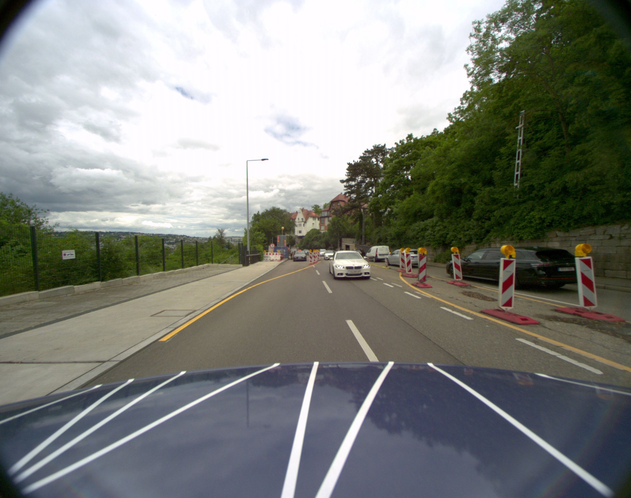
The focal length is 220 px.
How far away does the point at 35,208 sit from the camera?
557 inches

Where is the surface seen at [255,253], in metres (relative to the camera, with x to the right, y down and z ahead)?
(-6.54, 0.24, 23.53)

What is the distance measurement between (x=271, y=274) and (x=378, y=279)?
7.40 meters

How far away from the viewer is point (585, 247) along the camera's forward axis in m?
9.10

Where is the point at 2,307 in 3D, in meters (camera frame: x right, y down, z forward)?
(-8.31, 1.49, 5.86)

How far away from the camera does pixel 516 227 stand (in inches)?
467

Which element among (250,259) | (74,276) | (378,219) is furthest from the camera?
(378,219)

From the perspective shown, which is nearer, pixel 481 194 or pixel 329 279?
pixel 329 279

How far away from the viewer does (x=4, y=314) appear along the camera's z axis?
5658 mm

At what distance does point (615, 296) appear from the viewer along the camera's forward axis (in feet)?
22.6

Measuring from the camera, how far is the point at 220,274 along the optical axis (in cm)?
1441

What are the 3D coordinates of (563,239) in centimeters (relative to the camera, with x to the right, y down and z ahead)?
(1102, -51, 990)

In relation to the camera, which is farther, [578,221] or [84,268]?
[578,221]

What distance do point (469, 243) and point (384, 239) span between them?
14871 mm

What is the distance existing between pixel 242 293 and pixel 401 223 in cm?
2318

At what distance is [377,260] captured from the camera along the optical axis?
76.8ft

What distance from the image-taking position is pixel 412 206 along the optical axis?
23.1m

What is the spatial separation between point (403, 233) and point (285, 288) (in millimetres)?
19691

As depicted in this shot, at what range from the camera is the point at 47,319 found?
527cm

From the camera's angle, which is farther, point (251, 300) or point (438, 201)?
point (438, 201)

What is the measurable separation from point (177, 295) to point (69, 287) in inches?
153

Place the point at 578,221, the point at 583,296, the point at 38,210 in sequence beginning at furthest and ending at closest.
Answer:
1. the point at 38,210
2. the point at 578,221
3. the point at 583,296

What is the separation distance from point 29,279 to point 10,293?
133cm
